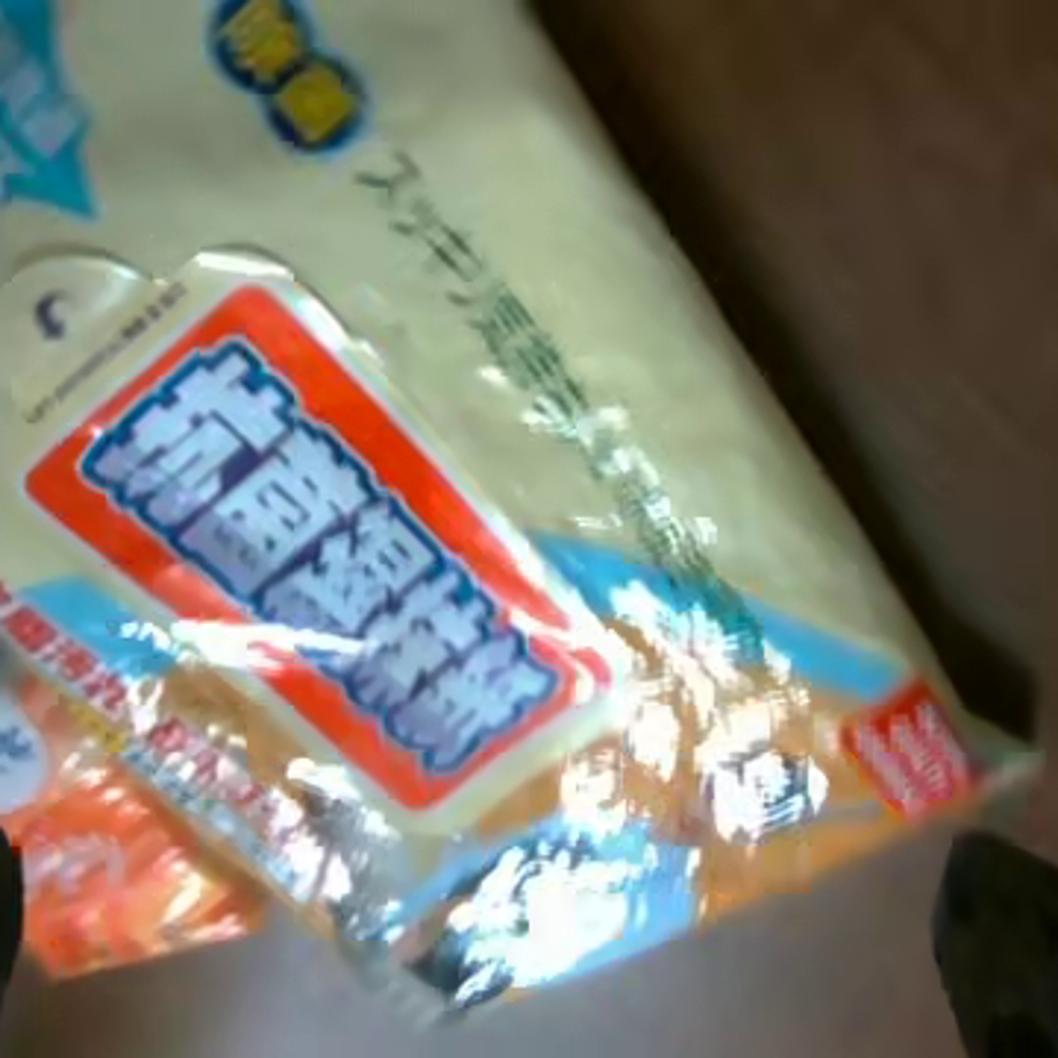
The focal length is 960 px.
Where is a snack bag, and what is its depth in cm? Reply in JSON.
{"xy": [192, 283], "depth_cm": 11.6}
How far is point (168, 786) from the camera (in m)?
0.162
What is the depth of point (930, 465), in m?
0.157
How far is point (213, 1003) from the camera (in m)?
0.245
